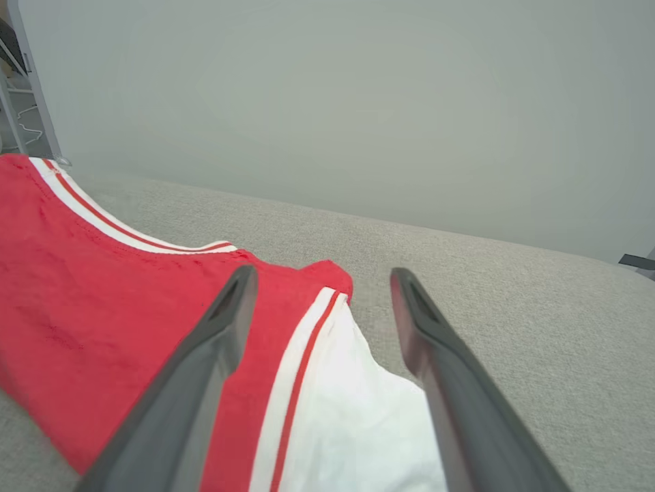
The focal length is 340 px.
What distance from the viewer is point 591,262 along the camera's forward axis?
0.390 metres

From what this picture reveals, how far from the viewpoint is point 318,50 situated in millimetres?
463

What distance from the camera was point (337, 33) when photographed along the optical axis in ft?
1.470

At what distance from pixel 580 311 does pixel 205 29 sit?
579 millimetres

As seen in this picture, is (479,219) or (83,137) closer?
(479,219)

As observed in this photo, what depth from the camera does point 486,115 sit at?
1.520 ft

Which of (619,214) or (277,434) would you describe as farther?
(619,214)

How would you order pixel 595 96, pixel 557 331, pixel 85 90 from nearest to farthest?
pixel 557 331 < pixel 595 96 < pixel 85 90

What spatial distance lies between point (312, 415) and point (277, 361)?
0.037 m

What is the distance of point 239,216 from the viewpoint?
0.341 metres

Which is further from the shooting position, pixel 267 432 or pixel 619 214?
pixel 619 214

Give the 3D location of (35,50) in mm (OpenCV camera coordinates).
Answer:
(-523, -351, 555)

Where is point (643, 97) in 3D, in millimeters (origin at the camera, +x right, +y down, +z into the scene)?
(391, -184, 416)

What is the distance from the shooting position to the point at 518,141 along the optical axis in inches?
18.61

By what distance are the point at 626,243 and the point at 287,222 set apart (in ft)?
1.730

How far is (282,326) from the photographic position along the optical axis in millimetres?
219

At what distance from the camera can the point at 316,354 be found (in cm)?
20.4

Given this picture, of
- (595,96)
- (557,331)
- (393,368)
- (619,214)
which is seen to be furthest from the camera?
(619,214)

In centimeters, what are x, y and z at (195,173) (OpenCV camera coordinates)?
(-24.8, -13.5, 61.9)

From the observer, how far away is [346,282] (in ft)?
0.883

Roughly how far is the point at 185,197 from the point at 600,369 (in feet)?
1.301

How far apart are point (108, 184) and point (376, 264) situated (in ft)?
1.009

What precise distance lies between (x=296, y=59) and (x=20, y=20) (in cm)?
50.7
